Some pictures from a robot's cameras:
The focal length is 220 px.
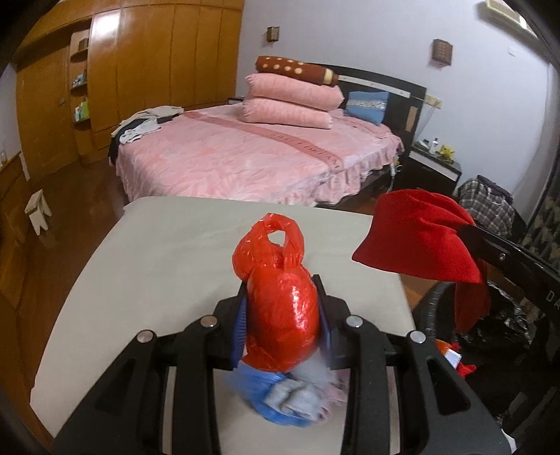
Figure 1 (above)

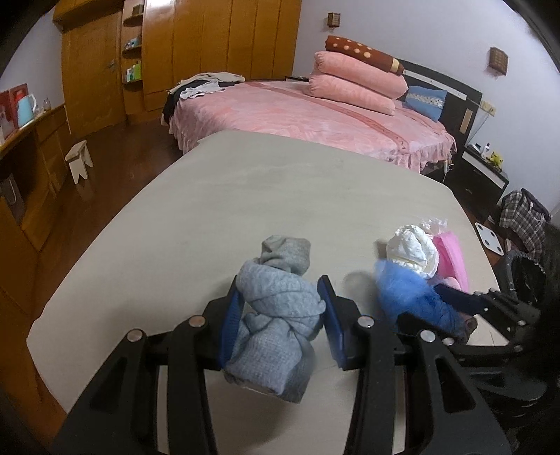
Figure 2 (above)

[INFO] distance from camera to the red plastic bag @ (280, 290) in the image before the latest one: 88 millimeters
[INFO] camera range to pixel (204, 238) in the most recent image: 218 millimeters
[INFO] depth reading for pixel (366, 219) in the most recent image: 269 millimeters
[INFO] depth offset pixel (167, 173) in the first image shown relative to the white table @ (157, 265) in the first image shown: 332 millimeters
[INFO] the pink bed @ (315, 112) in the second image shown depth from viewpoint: 855 millimeters
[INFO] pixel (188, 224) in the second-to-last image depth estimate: 394 millimeters
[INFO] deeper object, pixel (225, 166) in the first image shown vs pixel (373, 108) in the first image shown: Pixel (373, 108) in the first image shown
